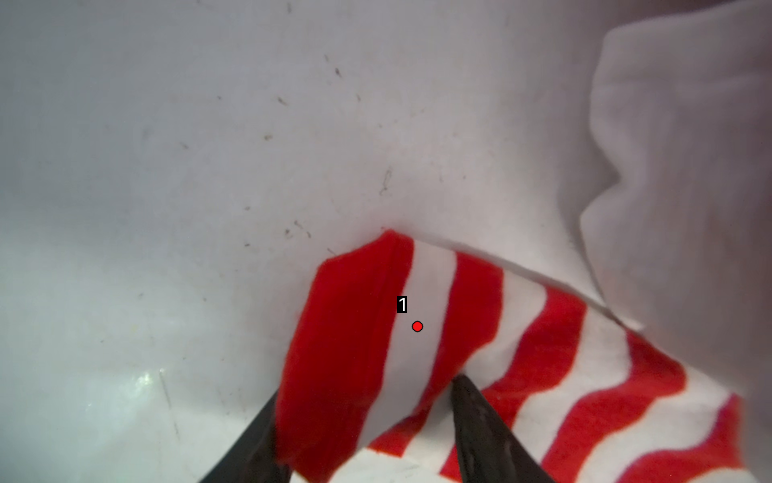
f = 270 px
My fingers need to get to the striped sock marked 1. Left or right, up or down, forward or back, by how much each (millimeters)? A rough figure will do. right by 11, up by 30, back by 2
